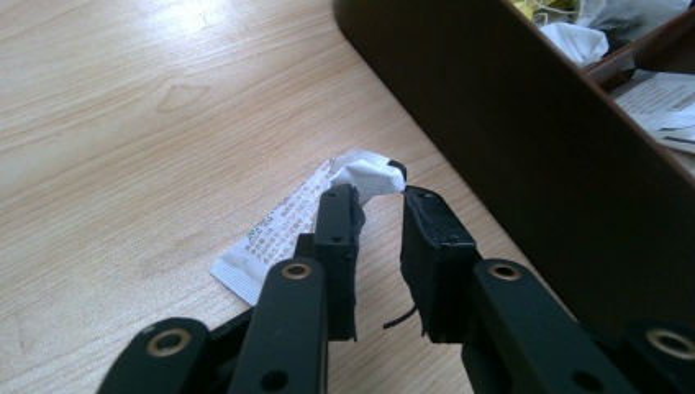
- Depth check: which is nearer the camera, pixel (595, 150) or pixel (458, 71)? Answer in JSON.
- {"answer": "pixel (595, 150)"}
- Depth check: which is nearer the camera, pixel (79, 268) or pixel (422, 92)? Answer in JSON.
- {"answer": "pixel (79, 268)"}
- Depth reading at pixel (61, 189), in mm? Answer in JSON.
- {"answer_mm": 118}
- Is distance camera to pixel (133, 122) smaller than 60 millimeters? Answer in JSON.
- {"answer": false}
- Report the depth value at pixel (507, 183). (in mm) Answer in JSON.
- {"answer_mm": 126}
- Can you estimate how far pixel (79, 268) is from pixel (422, 92), in mm? Answer in JSON.
- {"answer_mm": 134}
